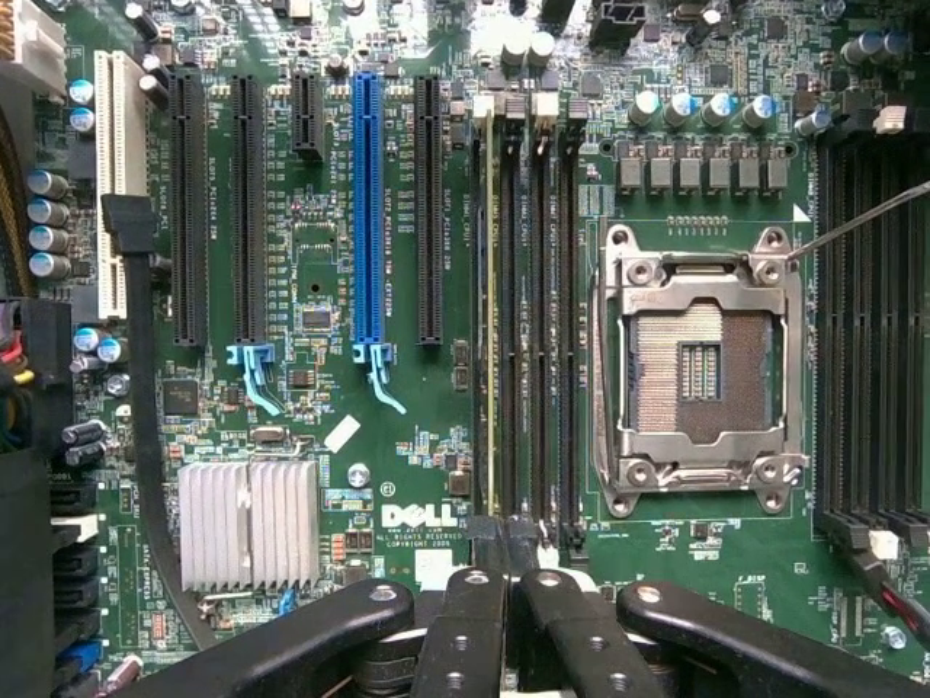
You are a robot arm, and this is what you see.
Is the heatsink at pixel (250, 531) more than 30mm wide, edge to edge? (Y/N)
Y
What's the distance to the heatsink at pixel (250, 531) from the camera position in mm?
Close to 192mm.
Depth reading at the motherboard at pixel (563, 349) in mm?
It's roughly 200mm from the lens.
